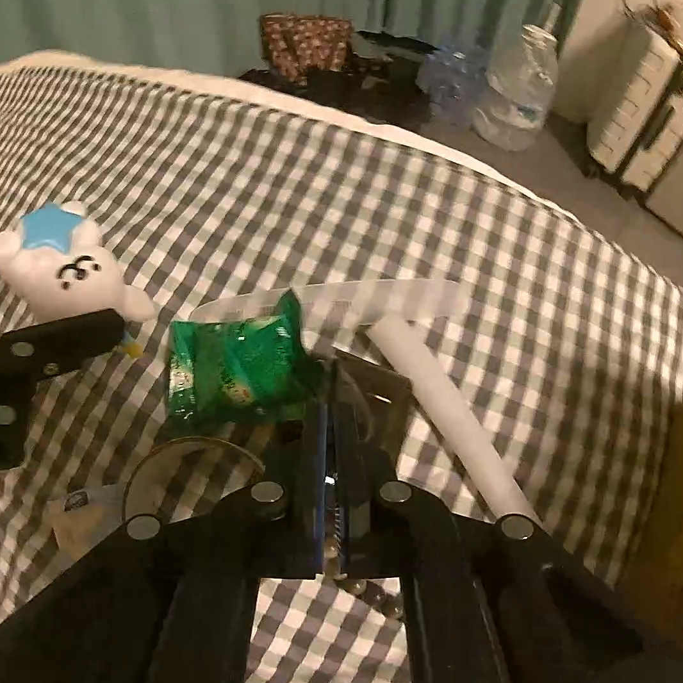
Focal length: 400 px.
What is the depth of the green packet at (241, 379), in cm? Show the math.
Physical span ≈ 5.2 cm
Opposite edges: (226, 322), (253, 421)
Span in pixels = √((253 - 226)² + (421 - 322)²) = 103 px
Distance from the camera = focal length · physical span / span in pixels = 400 · 5.2 / 103 = 20.2 cm
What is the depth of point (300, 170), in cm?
25.9
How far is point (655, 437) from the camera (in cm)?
17.5
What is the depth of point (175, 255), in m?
0.23
